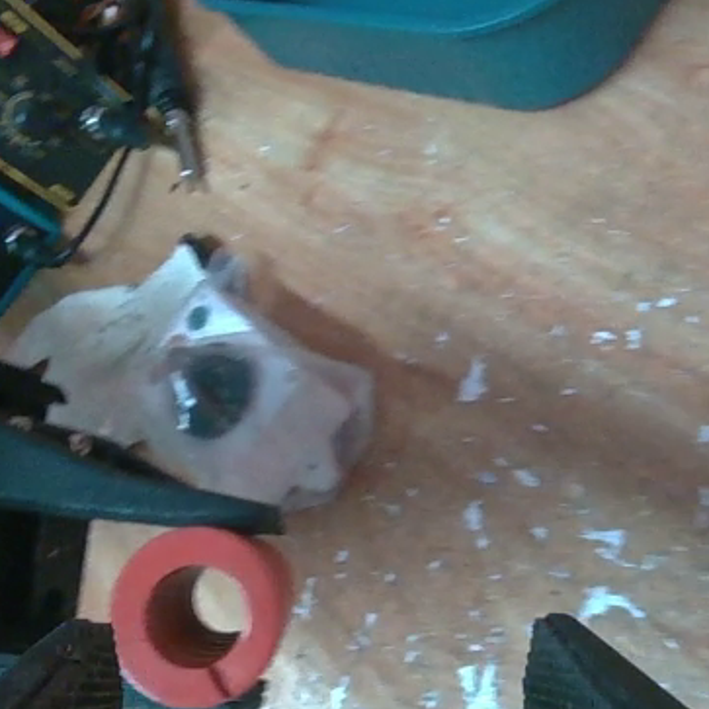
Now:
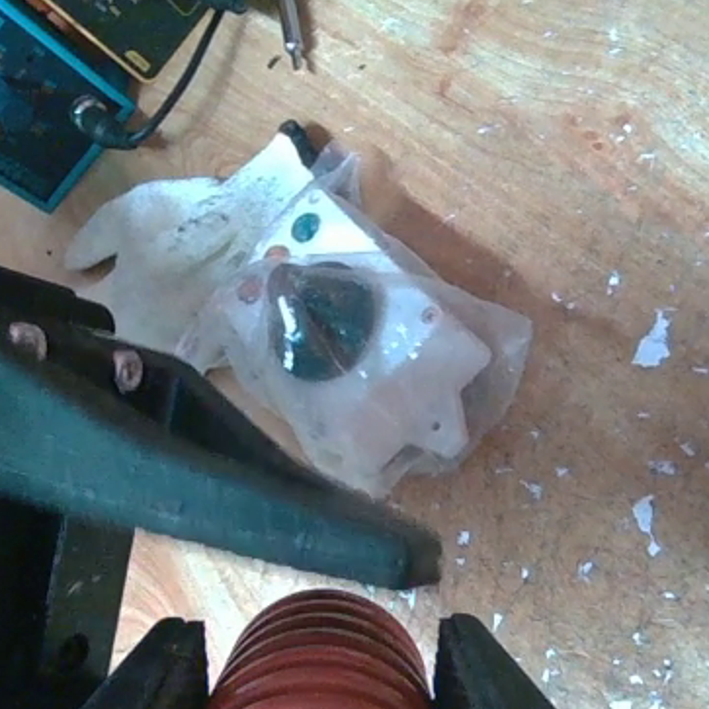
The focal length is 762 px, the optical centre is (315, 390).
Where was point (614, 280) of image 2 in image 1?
[442, 337]
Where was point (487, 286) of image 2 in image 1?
[349, 352]
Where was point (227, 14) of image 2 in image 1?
[134, 150]
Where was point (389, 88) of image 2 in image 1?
[266, 202]
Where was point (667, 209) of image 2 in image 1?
[476, 279]
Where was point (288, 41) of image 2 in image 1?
[185, 169]
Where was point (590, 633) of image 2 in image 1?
[440, 617]
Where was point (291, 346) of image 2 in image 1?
[187, 411]
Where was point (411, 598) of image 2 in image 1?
[306, 609]
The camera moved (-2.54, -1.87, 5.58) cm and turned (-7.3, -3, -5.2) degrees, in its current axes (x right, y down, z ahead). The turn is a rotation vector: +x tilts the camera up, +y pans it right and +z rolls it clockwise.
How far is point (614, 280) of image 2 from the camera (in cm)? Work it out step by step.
In image 1: (442, 337)
Lens distortion: small
With the camera's turn undone = (442, 337) rotated by (7.3, 3, 5.2) degrees = (495, 251)
Parallax in x = 495 - 614 = -119 px
Pixels from centre = 495 - 315 = 180 px
Depth = (focal length * move right - pixels from centre * move ahead) / parallax = (762 * (-2.54) - 180 * 5.58) / (-119) = (-1935.48 - 1004.4) / (-119) = -2939.88 / (-119) = 24.7 cm
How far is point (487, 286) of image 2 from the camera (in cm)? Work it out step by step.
In image 1: (349, 352)
Lens distortion: small
With the camera's turn undone = (349, 352) rotated by (7.3, 3, 5.2) degrees = (398, 258)
Parallax in x = 398 - 487 = -89 px
Pixels from centre = 398 - 315 = 83 px
Depth = (focal length * move right - pixels from centre * move ahead) / parallax = (762 * (-2.54) - 83 * 5.58) / (-89) = (-1935.48 - 463.14) / (-89) = -2398.62 / (-89) = 27.0 cm
